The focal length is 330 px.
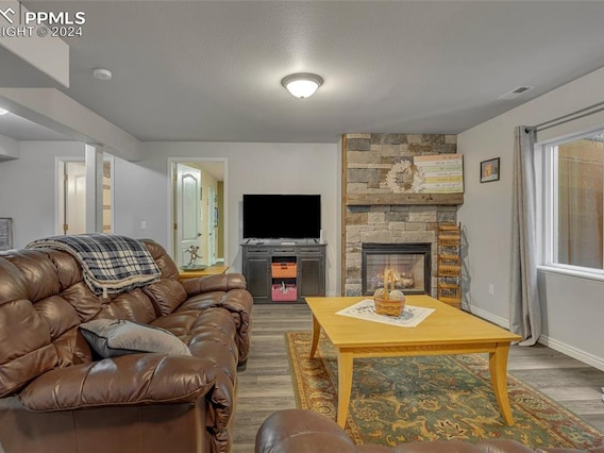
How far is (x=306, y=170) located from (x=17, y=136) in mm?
4294

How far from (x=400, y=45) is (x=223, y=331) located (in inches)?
88.5

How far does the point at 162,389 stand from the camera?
1157mm

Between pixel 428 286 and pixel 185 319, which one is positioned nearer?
pixel 185 319

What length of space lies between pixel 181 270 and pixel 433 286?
11.3 feet

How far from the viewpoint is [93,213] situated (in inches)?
158

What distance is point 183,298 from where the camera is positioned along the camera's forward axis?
281cm

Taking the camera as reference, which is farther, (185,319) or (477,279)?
(477,279)

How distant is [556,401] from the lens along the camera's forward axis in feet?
7.19

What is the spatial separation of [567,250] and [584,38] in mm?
1916

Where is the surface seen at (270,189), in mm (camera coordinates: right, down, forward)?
(-499, -576, 5140)

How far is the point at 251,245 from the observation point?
4.76 meters

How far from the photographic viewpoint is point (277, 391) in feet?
7.35

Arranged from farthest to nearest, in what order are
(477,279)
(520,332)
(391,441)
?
(477,279) > (520,332) > (391,441)

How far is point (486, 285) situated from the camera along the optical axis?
13.5 ft

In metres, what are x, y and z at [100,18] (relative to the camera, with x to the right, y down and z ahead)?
(-1.21, -1.25, 1.93)

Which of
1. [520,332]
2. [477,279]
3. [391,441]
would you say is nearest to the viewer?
[391,441]

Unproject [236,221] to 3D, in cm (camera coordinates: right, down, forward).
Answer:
(-103, -7, 512)

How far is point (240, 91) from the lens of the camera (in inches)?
121

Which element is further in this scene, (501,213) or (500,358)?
(501,213)

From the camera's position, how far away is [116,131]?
4202mm

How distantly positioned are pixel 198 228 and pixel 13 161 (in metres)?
2.94

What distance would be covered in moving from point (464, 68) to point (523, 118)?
1.28 m
